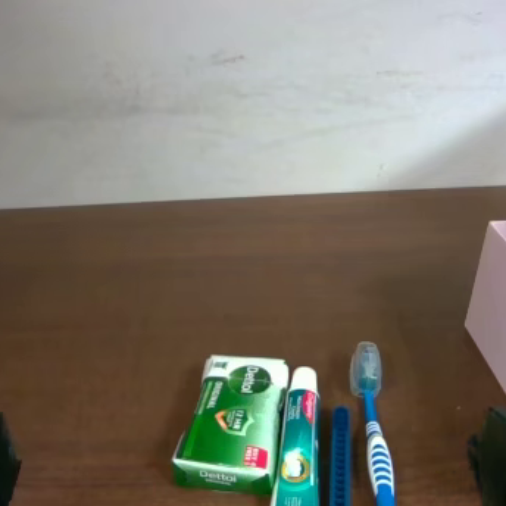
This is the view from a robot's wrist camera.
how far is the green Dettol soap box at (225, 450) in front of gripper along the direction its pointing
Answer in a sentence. In the gripper's forward direction, the gap from the tips to the green Dettol soap box at (225, 450) measures 12.1cm.
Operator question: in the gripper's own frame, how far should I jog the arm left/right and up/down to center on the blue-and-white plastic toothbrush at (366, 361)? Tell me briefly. You'd move 8.1cm right and 12.9cm down.
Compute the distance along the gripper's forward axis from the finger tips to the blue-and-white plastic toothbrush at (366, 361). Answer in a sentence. The approach-axis offset between the TCP and the blue-and-white plastic toothbrush at (366, 361) is 19.3cm.
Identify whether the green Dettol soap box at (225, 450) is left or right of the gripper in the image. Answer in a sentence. From the hand's current position, the green Dettol soap box at (225, 450) is to the left.
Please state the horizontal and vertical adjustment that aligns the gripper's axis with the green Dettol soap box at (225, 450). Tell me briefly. The gripper should go 1.2cm left and 13.6cm down.
